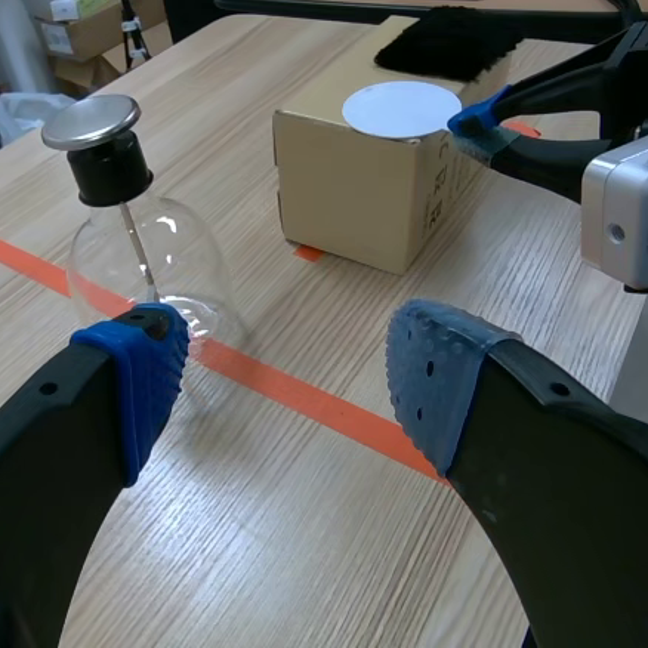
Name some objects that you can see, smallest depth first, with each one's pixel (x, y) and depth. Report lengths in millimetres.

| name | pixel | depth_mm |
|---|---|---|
| clear glass bottle | [133, 246] | 312 |
| white round disc | [388, 110] | 346 |
| brown cardboard box | [375, 201] | 364 |
| black fuzzy cloth | [449, 43] | 380 |
| brown cardboard box | [77, 79] | 2173 |

